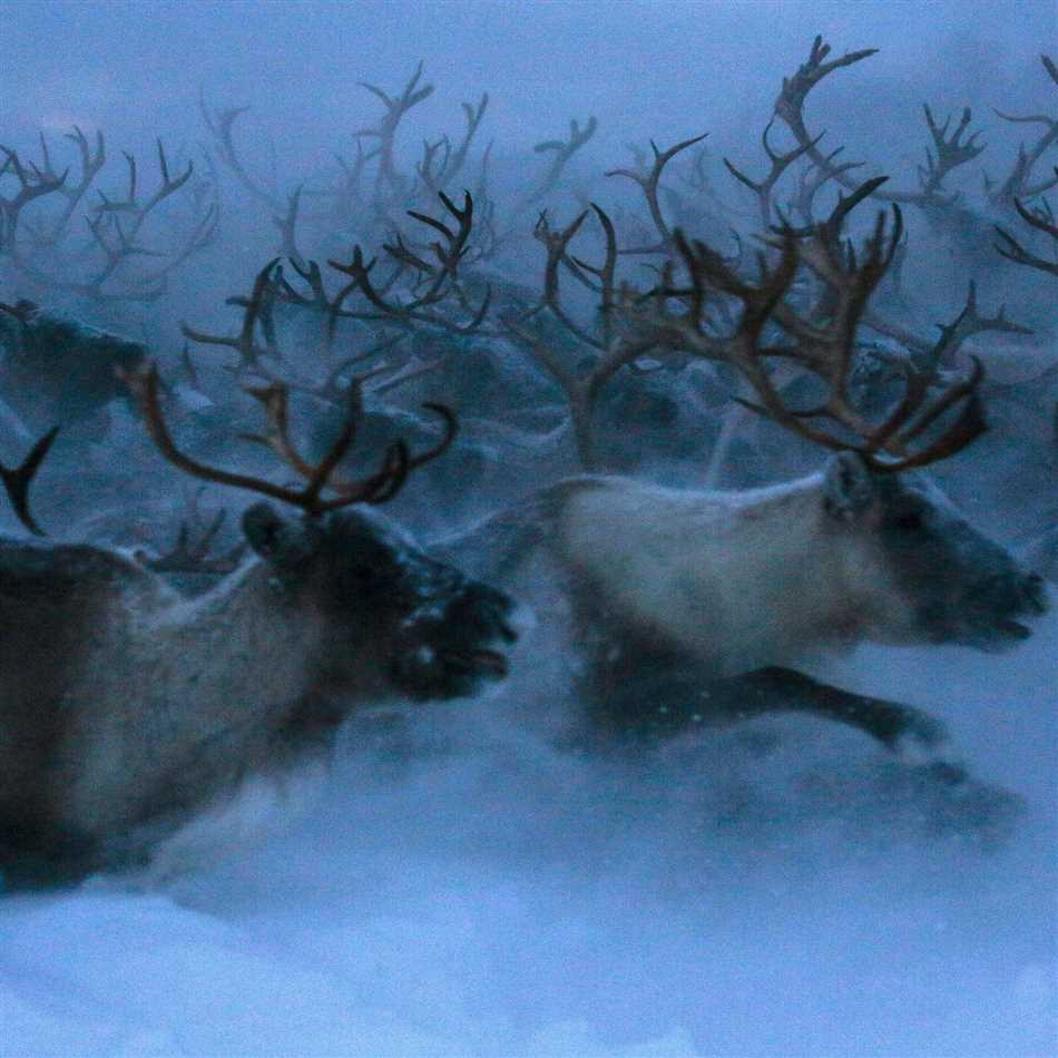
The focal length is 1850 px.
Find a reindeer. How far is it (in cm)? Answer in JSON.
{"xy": [761, 548], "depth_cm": 275.6}
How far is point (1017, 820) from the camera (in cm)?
265.0
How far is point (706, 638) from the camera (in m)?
2.769
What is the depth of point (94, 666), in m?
2.586
